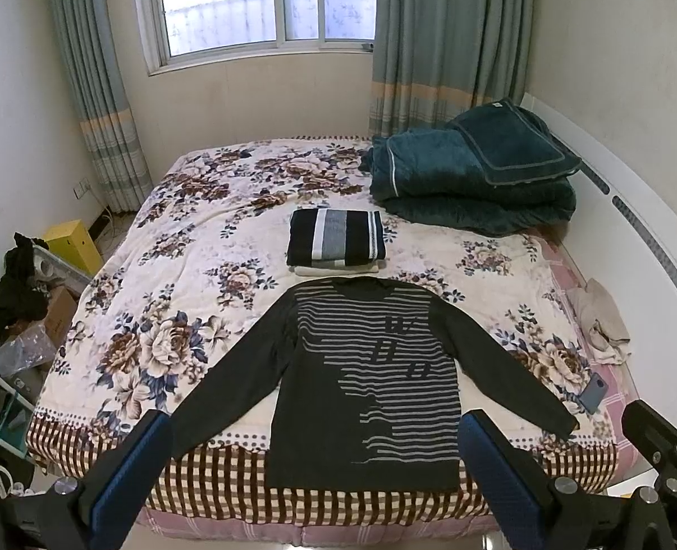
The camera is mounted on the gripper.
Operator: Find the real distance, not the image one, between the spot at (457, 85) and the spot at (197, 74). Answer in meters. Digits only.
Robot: 1.43
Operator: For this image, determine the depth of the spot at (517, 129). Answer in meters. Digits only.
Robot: 1.13
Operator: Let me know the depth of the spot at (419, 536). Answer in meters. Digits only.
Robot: 0.59
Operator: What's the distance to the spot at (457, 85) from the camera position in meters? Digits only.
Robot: 1.59
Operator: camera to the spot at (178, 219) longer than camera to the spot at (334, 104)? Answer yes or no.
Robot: No.
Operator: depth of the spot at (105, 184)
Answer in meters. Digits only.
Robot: 1.90
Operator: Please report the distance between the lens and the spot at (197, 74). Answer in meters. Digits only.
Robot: 1.60
